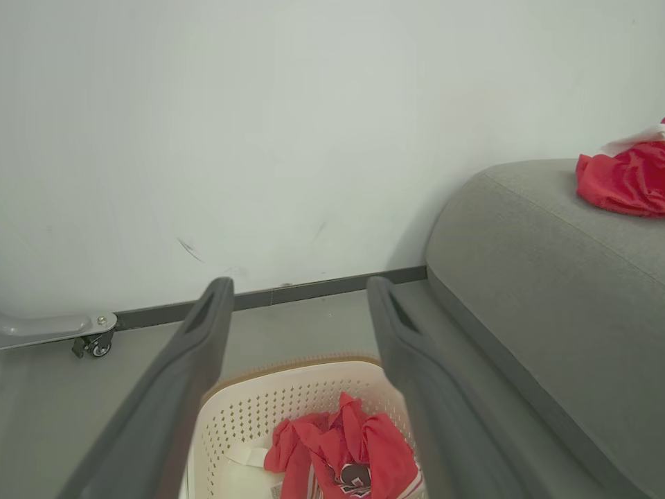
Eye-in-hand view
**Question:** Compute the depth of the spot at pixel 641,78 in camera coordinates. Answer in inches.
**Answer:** approximately 29.2 in

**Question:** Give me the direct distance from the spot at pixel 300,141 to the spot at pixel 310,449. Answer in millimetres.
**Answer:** approximately 460 mm

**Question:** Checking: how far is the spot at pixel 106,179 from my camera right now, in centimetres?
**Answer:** approximately 48.1 cm

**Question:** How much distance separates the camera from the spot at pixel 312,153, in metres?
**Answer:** approximately 0.585 m

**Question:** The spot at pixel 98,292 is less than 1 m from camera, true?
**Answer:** yes

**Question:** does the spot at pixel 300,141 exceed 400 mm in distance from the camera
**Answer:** yes

